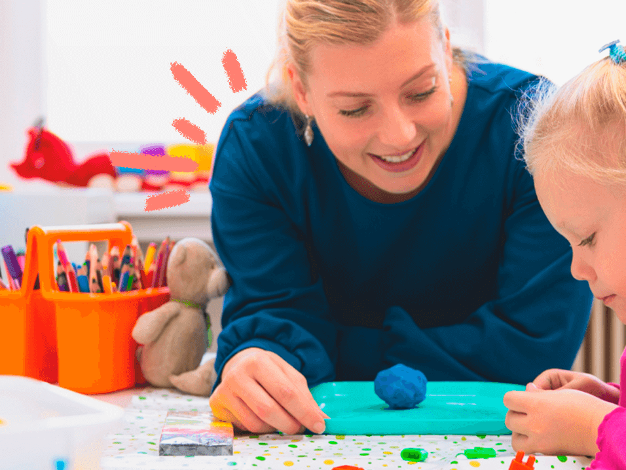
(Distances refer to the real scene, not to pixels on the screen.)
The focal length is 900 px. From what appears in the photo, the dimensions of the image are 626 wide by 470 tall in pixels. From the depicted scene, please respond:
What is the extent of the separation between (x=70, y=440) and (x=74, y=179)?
166 centimetres

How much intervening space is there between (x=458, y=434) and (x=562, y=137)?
276 millimetres

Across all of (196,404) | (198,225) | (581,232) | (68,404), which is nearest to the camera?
(68,404)

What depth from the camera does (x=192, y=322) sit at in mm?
1052

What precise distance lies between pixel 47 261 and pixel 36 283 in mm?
44

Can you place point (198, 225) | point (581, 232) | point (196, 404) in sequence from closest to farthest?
1. point (581, 232)
2. point (196, 404)
3. point (198, 225)

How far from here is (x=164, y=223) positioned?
1978 millimetres

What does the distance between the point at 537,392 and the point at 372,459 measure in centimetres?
15

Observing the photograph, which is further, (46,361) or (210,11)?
(210,11)

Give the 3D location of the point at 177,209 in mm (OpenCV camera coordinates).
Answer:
(-291, -54, 1966)

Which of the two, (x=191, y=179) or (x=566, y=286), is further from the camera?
(x=191, y=179)

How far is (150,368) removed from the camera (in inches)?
40.7

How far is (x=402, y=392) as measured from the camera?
0.83 metres

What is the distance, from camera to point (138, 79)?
233 centimetres

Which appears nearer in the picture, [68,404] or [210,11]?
[68,404]

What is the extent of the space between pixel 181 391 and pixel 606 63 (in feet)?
1.88

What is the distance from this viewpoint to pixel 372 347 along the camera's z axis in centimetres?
107

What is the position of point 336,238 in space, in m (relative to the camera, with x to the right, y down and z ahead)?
(0.03, 0.00, 1.12)

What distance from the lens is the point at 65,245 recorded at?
1.54 meters

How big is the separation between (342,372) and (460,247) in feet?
0.69

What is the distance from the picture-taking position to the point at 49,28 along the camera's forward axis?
2313 mm

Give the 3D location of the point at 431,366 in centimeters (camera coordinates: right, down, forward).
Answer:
(13, 15, 100)

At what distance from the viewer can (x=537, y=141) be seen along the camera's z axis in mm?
795
